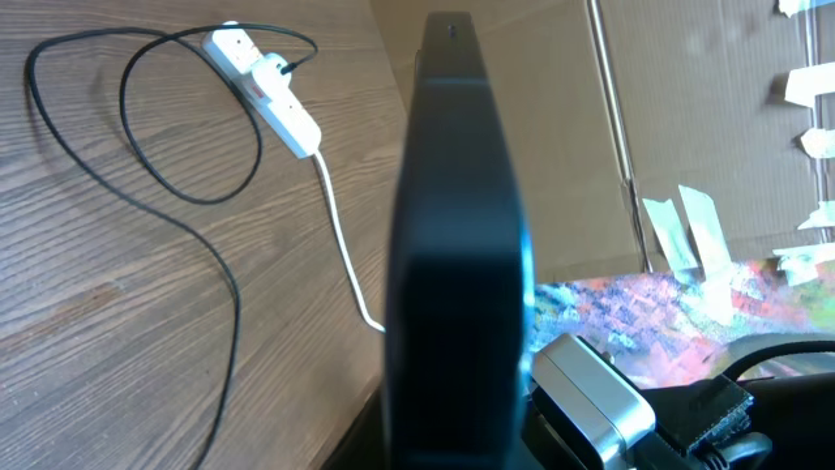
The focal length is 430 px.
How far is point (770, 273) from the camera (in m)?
0.871
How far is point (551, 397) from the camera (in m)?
0.144
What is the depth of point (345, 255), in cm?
71.2
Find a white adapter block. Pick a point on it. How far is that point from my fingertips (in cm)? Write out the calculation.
Where the fingertips would meet: pixel (414, 385), depth ≈ 9.5 cm
White adapter block: pixel (251, 67), depth ≈ 54.8 cm
Ahead = object depth − fingertip depth = 54.8 − 9.5 = 45.3 cm
Right of the fingertips ≈ -21.7 cm
Down from the fingertips ≈ -25.2 cm
Straight-line distance = √(ahead² + right² + down²) = √(45.3² + (-21.7)² + (-25.2)²) = 56.2 cm
